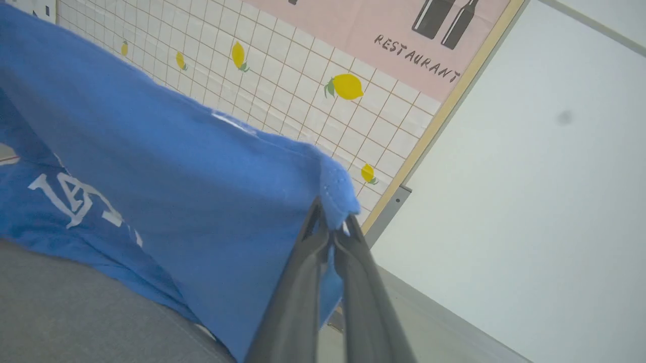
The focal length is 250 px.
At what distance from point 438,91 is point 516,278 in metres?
0.61

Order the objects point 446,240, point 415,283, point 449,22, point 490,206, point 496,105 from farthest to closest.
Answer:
point 415,283, point 446,240, point 490,206, point 496,105, point 449,22

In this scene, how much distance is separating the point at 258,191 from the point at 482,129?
683 millimetres

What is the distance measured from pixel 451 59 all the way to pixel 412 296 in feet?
2.44

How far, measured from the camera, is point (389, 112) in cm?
52.6

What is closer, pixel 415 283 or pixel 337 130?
pixel 337 130

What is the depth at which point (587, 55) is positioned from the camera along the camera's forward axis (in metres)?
0.51

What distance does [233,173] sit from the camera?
0.443 ft

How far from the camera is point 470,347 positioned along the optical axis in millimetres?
835

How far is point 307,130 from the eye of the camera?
1.991 feet

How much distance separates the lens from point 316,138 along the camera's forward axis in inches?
23.72

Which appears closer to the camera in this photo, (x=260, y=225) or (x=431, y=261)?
(x=260, y=225)

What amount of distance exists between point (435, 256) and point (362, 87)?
1.872 feet

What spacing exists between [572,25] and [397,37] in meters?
0.40

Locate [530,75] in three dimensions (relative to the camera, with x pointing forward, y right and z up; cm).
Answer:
(56.3, 48.0, 24.4)

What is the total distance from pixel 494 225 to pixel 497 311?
0.30 metres

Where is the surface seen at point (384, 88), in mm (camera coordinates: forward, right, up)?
(514, 128, 188)

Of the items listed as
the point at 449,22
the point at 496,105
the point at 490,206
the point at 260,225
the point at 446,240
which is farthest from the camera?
the point at 446,240

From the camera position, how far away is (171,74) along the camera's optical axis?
0.71m

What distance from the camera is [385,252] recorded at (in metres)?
0.84

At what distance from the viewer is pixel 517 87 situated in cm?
58.0

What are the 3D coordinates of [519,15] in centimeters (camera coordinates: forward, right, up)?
(50.6, 41.2, 34.8)
